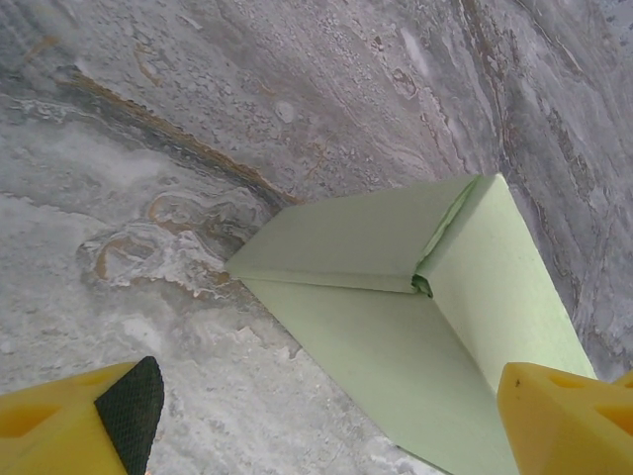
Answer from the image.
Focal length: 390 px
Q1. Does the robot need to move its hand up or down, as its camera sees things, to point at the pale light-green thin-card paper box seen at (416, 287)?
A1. up

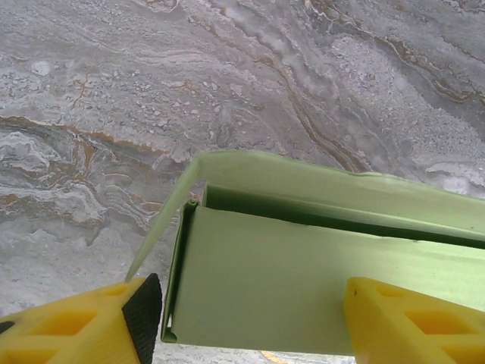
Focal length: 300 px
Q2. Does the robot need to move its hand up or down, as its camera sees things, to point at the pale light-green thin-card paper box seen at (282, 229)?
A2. up

